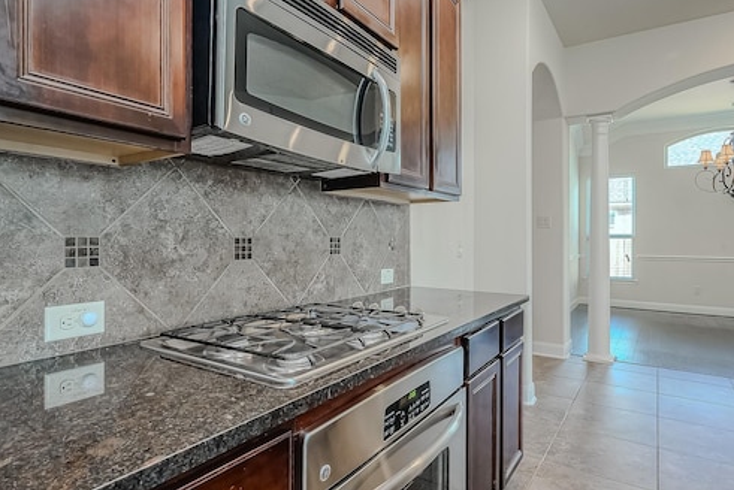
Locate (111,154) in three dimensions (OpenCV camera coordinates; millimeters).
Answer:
(-631, -224, 1098)

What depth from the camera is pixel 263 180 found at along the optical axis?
159 cm

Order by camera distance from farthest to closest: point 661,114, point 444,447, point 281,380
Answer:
1. point 661,114
2. point 444,447
3. point 281,380

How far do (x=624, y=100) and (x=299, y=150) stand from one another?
365 centimetres

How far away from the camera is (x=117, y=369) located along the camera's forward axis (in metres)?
0.96

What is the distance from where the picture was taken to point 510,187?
3.04 meters

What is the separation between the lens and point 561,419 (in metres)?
2.83

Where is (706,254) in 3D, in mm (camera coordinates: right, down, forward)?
(5024, 141, 6399)

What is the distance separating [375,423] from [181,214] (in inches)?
32.3

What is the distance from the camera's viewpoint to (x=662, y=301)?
265 inches

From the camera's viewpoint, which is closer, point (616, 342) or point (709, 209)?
point (616, 342)

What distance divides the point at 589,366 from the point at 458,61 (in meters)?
2.98

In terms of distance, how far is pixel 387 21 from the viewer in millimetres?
1608

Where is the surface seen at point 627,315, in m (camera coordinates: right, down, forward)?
(3.78, 1.03, 6.32)

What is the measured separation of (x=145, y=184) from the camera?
124 centimetres

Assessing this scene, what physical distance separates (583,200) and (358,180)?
23.0 ft

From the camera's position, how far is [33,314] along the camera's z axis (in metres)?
1.02

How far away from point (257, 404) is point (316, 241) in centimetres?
110

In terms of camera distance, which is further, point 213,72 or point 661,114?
point 661,114

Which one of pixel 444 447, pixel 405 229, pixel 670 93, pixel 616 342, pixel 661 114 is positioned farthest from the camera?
pixel 661 114

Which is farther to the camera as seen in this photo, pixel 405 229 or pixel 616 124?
pixel 616 124

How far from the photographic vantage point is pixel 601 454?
238cm

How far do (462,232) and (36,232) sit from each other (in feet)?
7.91
